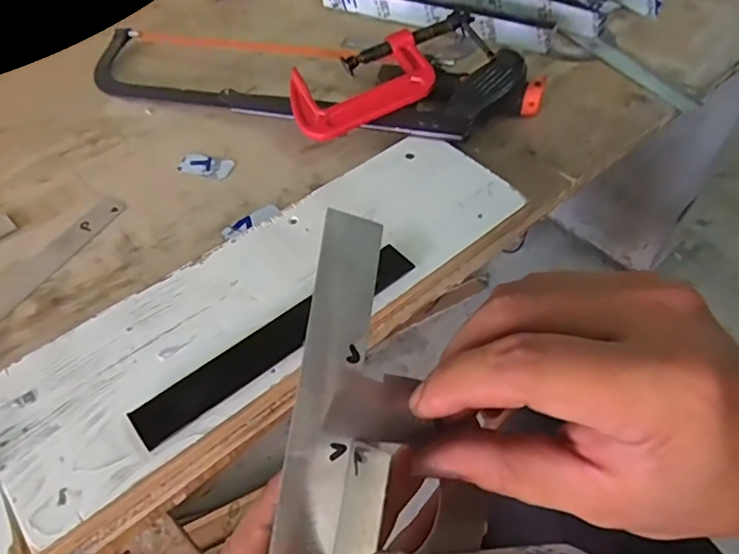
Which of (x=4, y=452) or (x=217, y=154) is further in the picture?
(x=217, y=154)

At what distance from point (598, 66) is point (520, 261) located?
2.604ft

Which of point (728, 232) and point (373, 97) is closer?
point (373, 97)

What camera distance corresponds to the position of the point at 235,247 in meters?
0.395

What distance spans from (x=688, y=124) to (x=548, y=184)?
70.1 cm

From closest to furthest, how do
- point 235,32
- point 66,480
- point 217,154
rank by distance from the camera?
point 66,480, point 217,154, point 235,32

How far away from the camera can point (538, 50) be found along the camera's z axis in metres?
0.573

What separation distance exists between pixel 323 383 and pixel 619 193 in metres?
1.172

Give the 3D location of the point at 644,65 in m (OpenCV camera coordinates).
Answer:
(0.285, -0.219, 0.568)

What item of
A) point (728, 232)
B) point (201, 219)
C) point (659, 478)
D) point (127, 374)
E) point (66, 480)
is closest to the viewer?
point (659, 478)

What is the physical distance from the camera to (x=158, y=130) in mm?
508

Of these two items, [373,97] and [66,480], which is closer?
[66,480]

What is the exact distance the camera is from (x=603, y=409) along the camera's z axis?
0.152m

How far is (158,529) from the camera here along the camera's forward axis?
1.413 feet

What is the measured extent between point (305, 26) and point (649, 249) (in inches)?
37.45

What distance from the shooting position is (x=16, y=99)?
0.545m

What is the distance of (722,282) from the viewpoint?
49.48 inches

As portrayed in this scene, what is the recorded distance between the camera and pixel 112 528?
303 millimetres

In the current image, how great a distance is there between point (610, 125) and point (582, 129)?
2.5cm

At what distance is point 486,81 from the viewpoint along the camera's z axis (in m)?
0.496

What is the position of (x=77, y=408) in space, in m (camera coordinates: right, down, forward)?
(-0.171, 0.077, 0.321)

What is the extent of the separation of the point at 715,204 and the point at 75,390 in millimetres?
1531

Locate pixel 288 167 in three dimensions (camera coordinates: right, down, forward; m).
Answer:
(-0.070, -0.094, 0.473)
